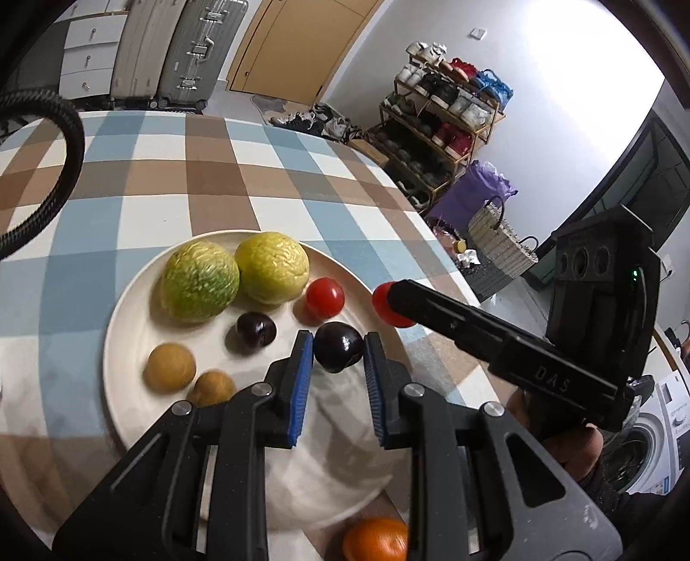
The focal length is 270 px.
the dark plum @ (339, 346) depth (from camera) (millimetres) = 120
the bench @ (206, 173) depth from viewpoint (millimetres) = 249
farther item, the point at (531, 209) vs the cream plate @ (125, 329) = point at (531, 209)
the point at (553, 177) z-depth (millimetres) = 1100
